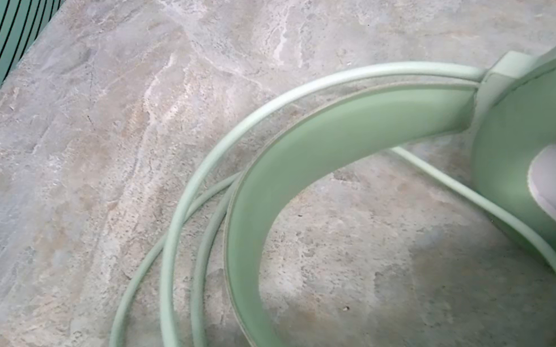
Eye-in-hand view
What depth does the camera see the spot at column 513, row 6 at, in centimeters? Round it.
32 cm
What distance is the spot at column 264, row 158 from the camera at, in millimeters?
164 mm
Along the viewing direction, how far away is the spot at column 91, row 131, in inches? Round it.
10 in
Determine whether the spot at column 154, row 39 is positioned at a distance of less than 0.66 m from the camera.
Yes
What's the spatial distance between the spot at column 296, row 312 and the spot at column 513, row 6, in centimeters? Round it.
29 cm
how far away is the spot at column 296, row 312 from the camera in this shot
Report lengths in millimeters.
170 mm
